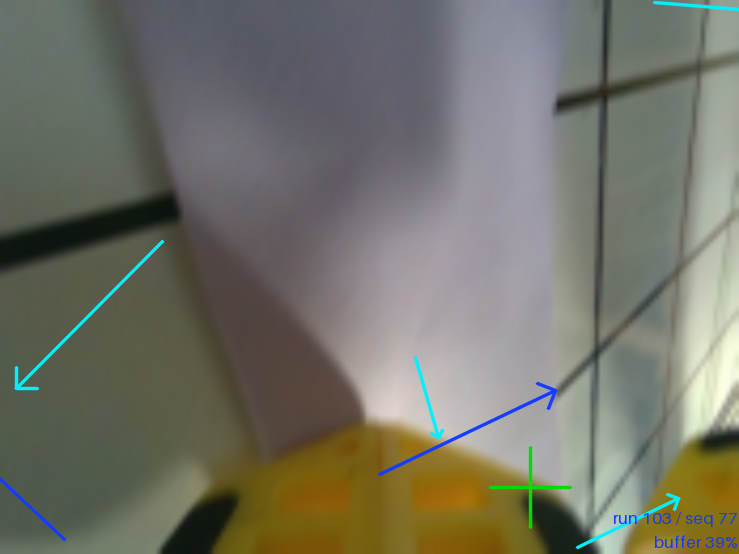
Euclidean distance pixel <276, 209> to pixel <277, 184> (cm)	0.4
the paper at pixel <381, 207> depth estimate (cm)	9.5
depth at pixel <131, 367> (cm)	6.7
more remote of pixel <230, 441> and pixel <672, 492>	pixel <672, 492>
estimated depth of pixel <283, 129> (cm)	7.7
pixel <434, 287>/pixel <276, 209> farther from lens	pixel <434, 287>
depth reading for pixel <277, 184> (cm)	7.9
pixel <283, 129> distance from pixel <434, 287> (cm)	5.4
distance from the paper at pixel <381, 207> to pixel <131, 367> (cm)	5.5
